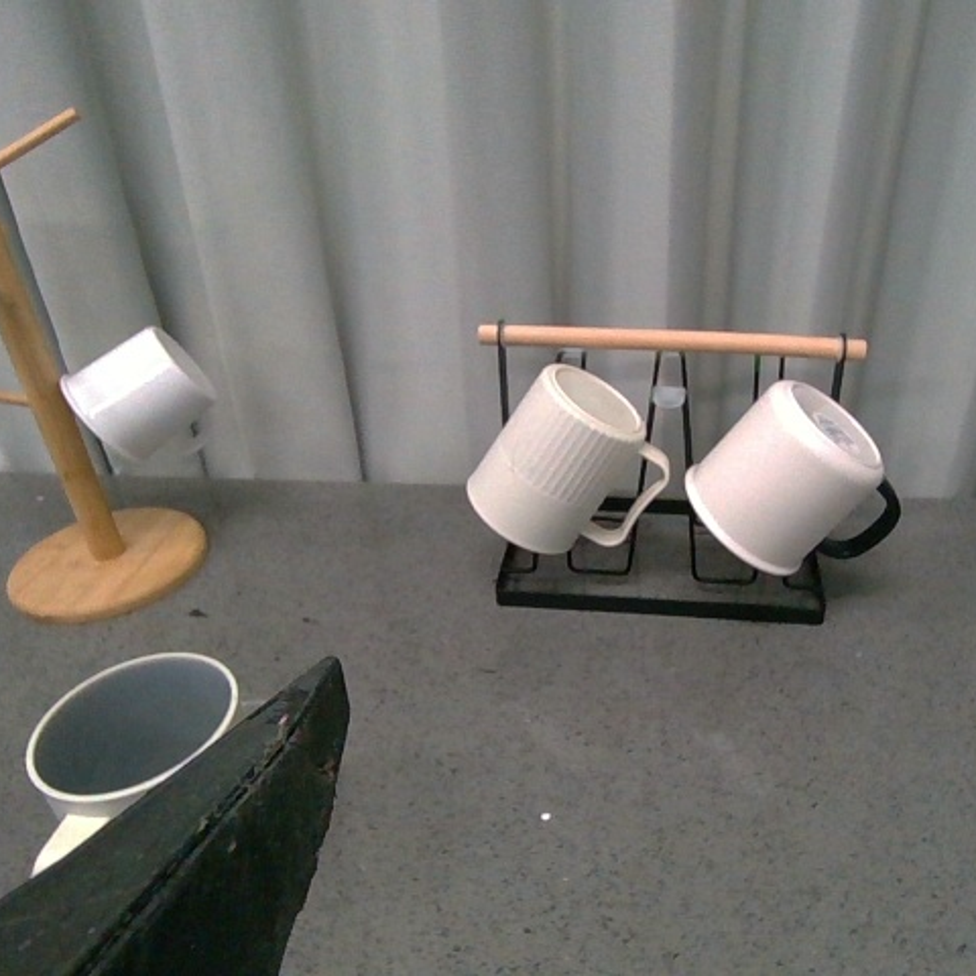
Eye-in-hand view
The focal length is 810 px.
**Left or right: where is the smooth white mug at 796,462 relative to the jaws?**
Right.

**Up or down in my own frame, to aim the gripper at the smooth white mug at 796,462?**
Down.

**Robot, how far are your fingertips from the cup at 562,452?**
Approx. 380 mm.

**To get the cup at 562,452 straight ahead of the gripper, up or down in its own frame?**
Down.

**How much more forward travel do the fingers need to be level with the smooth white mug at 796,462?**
Approx. 329 mm.

